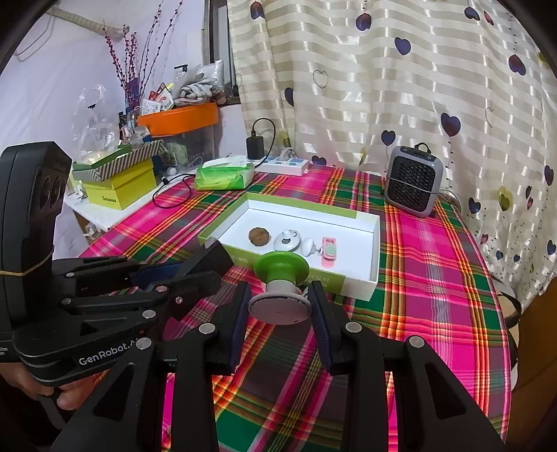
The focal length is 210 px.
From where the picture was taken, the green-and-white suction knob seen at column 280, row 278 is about 11 cm away.
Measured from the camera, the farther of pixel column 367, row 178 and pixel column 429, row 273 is pixel column 367, row 178.
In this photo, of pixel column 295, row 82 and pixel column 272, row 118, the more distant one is pixel column 272, row 118.
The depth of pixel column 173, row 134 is 53 cm.
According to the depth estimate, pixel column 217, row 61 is 53 cm from the camera.
